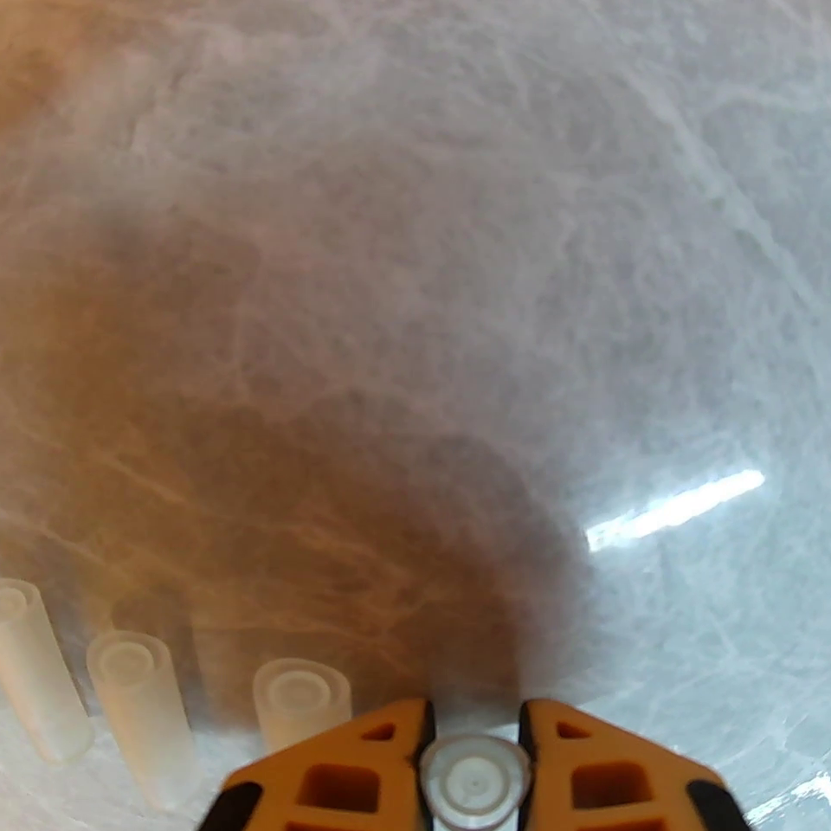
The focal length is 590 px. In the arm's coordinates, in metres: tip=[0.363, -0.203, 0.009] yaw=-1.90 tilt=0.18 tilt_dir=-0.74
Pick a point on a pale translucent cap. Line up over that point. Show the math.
Pale translucent cap: at (303, 698)
Going straight down, the gripper lands at: (430, 696)
Gap right in the image ≈ -0.021 m
Gap up in the image ≈ 0.003 m
Image right, in the arm's axes = (cos(yaw), sin(yaw)) = (cos(-1.90), sin(-1.90)) = (-0.323, -0.946)
Image up, in the arm's axes = (-sin(yaw), cos(yaw)) = (0.946, -0.323)
Move = gap right · image right + gap up · image up = -0.021 · (-0.323, -0.946) + 0.003 · (0.946, -0.323) = (0.010, 0.019) m
New position = tip + move = (0.363, -0.203) + (0.010, 0.019) = (0.373, -0.184) m
Length of the move = √(0.010² + 0.019²) = 0.021 m
Already lined up (within 0.02 m)? 0.021 ≥ 0.02, so no
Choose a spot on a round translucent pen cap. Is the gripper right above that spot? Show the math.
Round translucent pen cap: at (130, 665)
Going straight down, the gripper lands at: (430, 696)
Gap right in the image ≈ -0.052 m
Gap up in the image ≈ 0.007 m
Image right, in the arm's axes = (cos(yaw), sin(yaw)) = (cos(-1.90), sin(-1.90)) = (-0.323, -0.946)
Image up, in the arm's axes = (-sin(yaw), cos(yaw)) = (0.946, -0.323)
Move = gap right · image right + gap up · image up = -0.052 · (-0.323, -0.946) + 0.007 · (0.946, -0.323) = (0.023, 0.047) m
New position = tip + move = (0.363, -0.203) + (0.023, 0.047) = (0.386, -0.156) m
Length of the move = √(0.023² + 0.047²) = 0.052 m
Lined up (within 0.02 m)? 0.052 ≥ 0.02, so no
